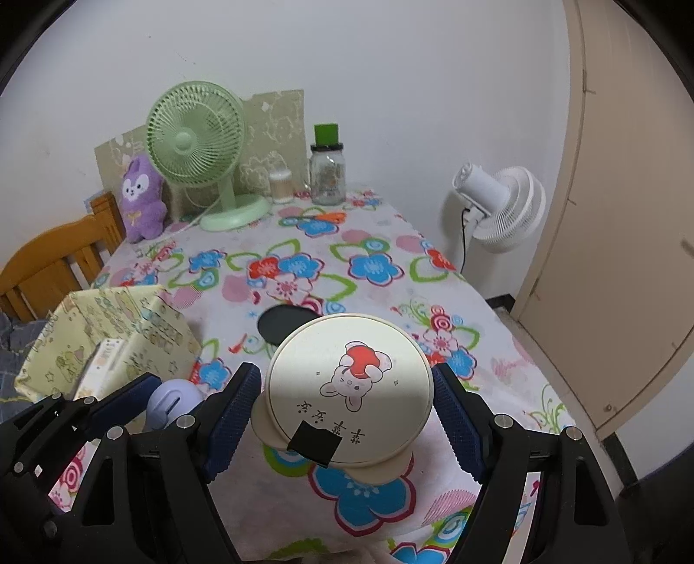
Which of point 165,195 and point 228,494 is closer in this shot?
point 228,494

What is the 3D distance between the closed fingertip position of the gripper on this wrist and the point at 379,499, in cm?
12.6

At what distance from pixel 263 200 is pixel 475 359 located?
544mm

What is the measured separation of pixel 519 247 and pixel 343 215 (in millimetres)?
947

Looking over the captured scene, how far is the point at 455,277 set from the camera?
0.372 metres

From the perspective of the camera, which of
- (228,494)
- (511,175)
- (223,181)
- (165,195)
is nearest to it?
(228,494)

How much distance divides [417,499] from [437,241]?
0.870 meters

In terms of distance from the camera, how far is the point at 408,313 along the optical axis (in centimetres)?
31.5

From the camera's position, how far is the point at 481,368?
0.820ft

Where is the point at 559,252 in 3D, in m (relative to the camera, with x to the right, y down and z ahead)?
(0.955, -0.197, 0.894)

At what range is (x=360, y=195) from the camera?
628 millimetres

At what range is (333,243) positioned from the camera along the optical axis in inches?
17.53

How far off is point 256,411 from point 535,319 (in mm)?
1443

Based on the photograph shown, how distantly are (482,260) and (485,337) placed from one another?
34.93 inches

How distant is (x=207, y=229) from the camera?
51.5 cm

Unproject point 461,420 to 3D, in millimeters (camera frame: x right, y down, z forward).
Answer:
(39, 42, 77)

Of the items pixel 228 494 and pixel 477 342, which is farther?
pixel 477 342

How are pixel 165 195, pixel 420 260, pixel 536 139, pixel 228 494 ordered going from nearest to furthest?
pixel 228 494
pixel 420 260
pixel 165 195
pixel 536 139

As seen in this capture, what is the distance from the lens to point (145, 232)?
1.640 feet

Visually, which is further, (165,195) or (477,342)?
(165,195)

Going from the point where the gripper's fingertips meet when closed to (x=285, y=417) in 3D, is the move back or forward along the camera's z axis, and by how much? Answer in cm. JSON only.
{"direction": "back", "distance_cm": 3.1}

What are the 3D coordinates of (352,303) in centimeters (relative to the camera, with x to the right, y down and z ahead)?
(1.0, 0.8, 33.2)

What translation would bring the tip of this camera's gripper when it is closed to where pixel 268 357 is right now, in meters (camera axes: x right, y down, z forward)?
(-0.082, 0.028, 0.142)

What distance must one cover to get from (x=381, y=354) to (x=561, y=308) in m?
1.291

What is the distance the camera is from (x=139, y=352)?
0.541 feet

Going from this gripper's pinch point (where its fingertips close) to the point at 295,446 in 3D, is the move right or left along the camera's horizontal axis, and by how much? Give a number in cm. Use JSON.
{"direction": "left", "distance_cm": 2.0}

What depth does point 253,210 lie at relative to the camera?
539 millimetres
